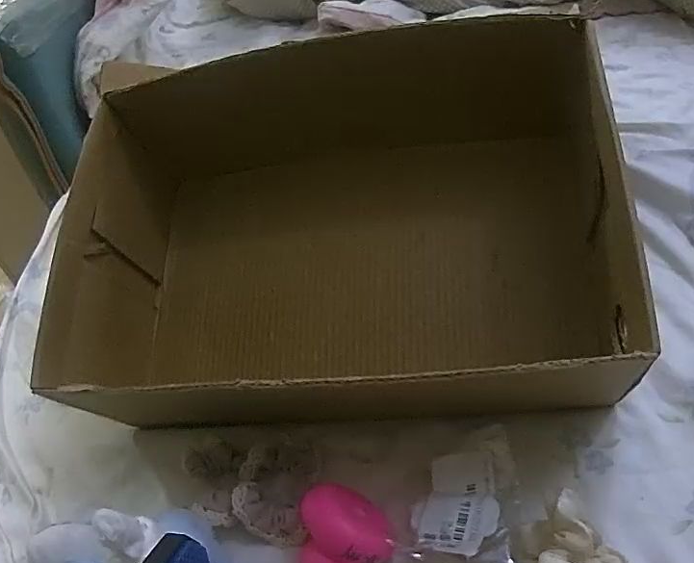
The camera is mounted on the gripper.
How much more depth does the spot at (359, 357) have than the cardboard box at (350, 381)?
about 10.5 cm
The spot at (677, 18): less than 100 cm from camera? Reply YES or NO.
YES
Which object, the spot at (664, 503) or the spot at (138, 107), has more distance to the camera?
the spot at (138, 107)
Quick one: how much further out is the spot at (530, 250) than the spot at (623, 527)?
about 10.2 cm
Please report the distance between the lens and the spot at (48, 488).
about 32.7 cm
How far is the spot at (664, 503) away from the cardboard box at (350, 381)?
about 15.6 cm
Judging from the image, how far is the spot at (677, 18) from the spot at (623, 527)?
about 69.0 cm
